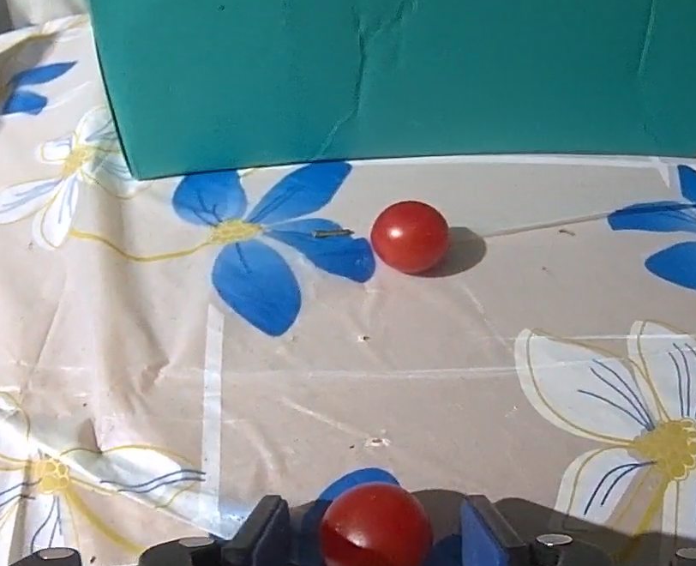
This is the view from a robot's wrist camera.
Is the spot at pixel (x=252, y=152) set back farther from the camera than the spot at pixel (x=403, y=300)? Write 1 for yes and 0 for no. 1
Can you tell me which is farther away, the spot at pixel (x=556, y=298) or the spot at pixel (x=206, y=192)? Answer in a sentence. That's the spot at pixel (x=206, y=192).
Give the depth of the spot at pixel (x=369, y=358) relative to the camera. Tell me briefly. Estimated at 0.20 m.
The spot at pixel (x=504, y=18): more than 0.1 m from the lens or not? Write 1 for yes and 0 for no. 1
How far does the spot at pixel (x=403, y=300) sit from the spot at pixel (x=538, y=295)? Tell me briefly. Around 0.05 m, point to point.
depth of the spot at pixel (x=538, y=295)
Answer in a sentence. I'd say 0.22 m.
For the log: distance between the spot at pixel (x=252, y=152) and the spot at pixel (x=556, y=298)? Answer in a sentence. It comes to 0.14 m.
